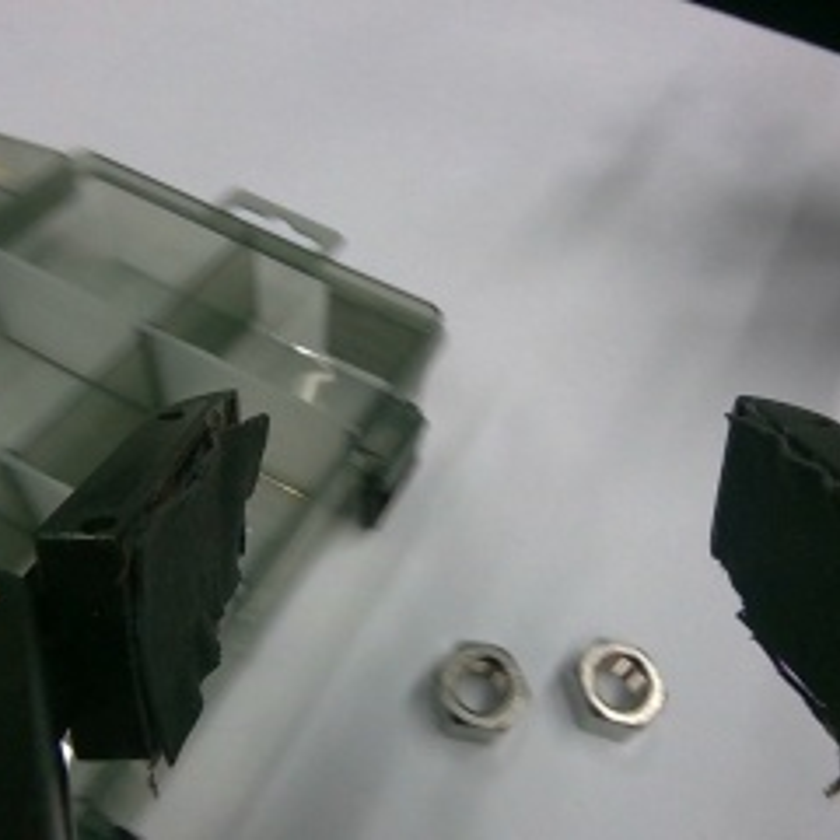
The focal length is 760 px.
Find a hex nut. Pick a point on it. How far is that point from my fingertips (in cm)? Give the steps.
Where the fingertips would meet: pixel (478, 471), depth ≈ 11.4 cm
Hex nut: pixel (481, 691), depth ≈ 18.8 cm
Forward = object depth − fingertip depth = 18.8 − 11.4 = 7.4 cm
Right of the fingertips ≈ 0.7 cm
Down from the fingertips ≈ 5.9 cm
Distance = √(forward² + right² + down²) = √(7.4² + 0.7² + 5.9²) = 9.5 cm
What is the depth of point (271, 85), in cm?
34.3
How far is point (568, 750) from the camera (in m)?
0.19
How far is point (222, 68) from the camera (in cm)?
34.7
